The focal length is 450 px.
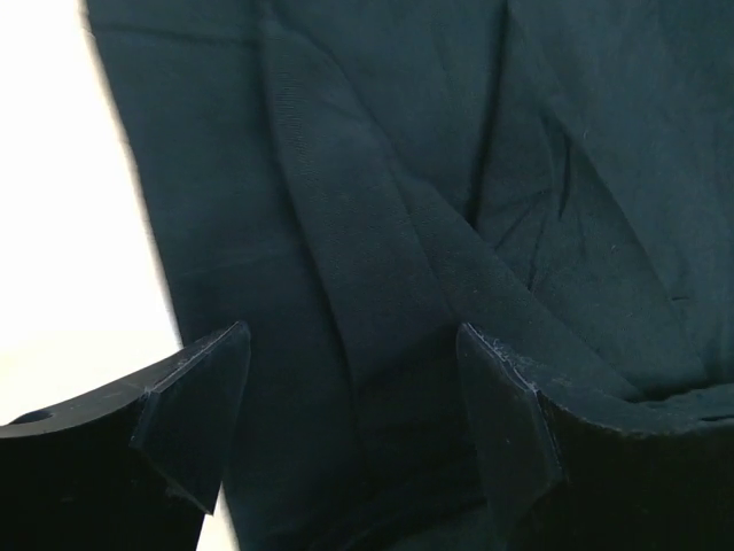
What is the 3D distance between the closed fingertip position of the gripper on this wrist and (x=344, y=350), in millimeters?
10

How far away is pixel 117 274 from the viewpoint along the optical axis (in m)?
0.151

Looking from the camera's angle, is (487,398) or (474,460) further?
(474,460)

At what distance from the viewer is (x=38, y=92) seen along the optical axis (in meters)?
0.148

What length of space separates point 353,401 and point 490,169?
0.096 meters

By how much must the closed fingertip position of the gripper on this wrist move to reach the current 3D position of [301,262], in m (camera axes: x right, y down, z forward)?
(-0.018, -0.023, 0.006)

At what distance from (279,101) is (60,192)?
0.261 ft

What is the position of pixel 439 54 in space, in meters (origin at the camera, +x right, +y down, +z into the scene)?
(0.025, -0.081, 0.159)

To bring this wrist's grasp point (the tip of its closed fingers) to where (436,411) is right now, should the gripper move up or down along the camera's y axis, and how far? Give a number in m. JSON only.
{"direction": "down", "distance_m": 0.029}

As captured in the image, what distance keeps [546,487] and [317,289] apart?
98mm

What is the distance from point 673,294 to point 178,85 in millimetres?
195

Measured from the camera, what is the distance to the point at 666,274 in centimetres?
16.8

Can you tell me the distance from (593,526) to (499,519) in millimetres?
45

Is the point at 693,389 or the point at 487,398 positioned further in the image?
the point at 693,389

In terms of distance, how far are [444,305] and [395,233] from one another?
3.0 centimetres

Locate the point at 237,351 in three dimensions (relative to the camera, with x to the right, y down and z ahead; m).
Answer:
(-0.040, 0.021, 0.137)

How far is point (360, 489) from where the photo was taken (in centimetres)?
15.6

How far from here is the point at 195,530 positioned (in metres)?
0.105

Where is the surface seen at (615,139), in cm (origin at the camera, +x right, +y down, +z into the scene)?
(9.1, -5.3, 16.4)

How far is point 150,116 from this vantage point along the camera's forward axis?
0.150 meters

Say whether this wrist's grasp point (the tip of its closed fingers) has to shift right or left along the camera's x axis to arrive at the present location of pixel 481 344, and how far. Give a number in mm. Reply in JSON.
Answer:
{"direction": "right", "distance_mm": 36}

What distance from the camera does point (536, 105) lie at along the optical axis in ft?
0.526

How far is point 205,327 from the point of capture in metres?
0.152

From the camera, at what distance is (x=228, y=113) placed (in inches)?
6.08

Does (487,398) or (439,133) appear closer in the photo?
(487,398)
